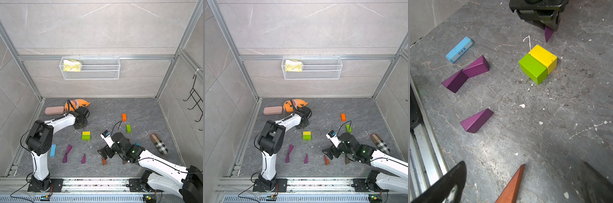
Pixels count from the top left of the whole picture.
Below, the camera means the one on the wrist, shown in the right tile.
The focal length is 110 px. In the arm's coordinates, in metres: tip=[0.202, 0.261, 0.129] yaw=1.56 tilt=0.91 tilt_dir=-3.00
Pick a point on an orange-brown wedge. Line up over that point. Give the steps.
Orange-brown wedge: pixel (512, 186)
Where the gripper would land: (538, 162)
Error right in the picture ≈ -0.038 m
Error up in the picture ≈ -0.029 m
Picture right, in the arm's axes = (cos(yaw), sin(yaw)) = (cos(1.56), sin(1.56)) = (0.011, 1.000)
Picture up, in the arm's axes = (-sin(yaw), cos(yaw)) = (-1.000, 0.011)
Move = error right × picture right + error up × picture up = -0.038 × (0.011, 1.000) + (-0.029) × (-1.000, 0.011) = (0.029, -0.038) m
Target = tip + move = (0.202, 0.261) + (0.029, -0.038) = (0.231, 0.223) m
Length of the move = √(0.029² + (-0.038)²) = 0.048 m
Lined up before the move (within 0.02 m)? 0.048 ≥ 0.02, so no
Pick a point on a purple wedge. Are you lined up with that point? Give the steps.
Purple wedge: pixel (548, 34)
Where the gripper would land: (538, 162)
Error right in the picture ≈ 0.036 m
Error up in the picture ≈ 0.242 m
Picture right, in the arm's axes = (cos(yaw), sin(yaw)) = (cos(1.56), sin(1.56)) = (0.011, 1.000)
Picture up, in the arm's axes = (-sin(yaw), cos(yaw)) = (-1.000, 0.011)
Move = error right × picture right + error up × picture up = 0.036 × (0.011, 1.000) + 0.242 × (-1.000, 0.011) = (-0.242, 0.039) m
Target = tip + move = (0.202, 0.261) + (-0.242, 0.039) = (-0.040, 0.300) m
Length of the move = √((-0.242)² + 0.039²) = 0.245 m
Lined up (within 0.02 m)? 0.245 ≥ 0.02, so no
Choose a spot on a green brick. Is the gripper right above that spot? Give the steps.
Green brick: pixel (533, 68)
Where the gripper would land: (538, 162)
Error right in the picture ≈ 0.000 m
Error up in the picture ≈ 0.165 m
Picture right, in the arm's axes = (cos(yaw), sin(yaw)) = (cos(1.56), sin(1.56)) = (0.011, 1.000)
Picture up, in the arm's axes = (-sin(yaw), cos(yaw)) = (-1.000, 0.011)
Move = error right × picture right + error up × picture up = 0.000 × (0.011, 1.000) + 0.165 × (-1.000, 0.011) = (-0.165, 0.002) m
Target = tip + move = (0.202, 0.261) + (-0.165, 0.002) = (0.037, 0.263) m
Length of the move = √((-0.165)² + 0.002²) = 0.165 m
Lined up (within 0.02 m)? 0.165 ≥ 0.02, so no
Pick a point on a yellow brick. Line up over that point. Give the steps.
Yellow brick: pixel (542, 56)
Where the gripper would land: (538, 162)
Error right in the picture ≈ 0.021 m
Error up in the picture ≈ 0.190 m
Picture right, in the arm's axes = (cos(yaw), sin(yaw)) = (cos(1.56), sin(1.56)) = (0.011, 1.000)
Picture up, in the arm's axes = (-sin(yaw), cos(yaw)) = (-1.000, 0.011)
Move = error right × picture right + error up × picture up = 0.021 × (0.011, 1.000) + 0.190 × (-1.000, 0.011) = (-0.190, 0.023) m
Target = tip + move = (0.202, 0.261) + (-0.190, 0.023) = (0.012, 0.284) m
Length of the move = √((-0.190)² + 0.023²) = 0.191 m
Lined up before the move (within 0.02 m)? 0.191 ≥ 0.02, so no
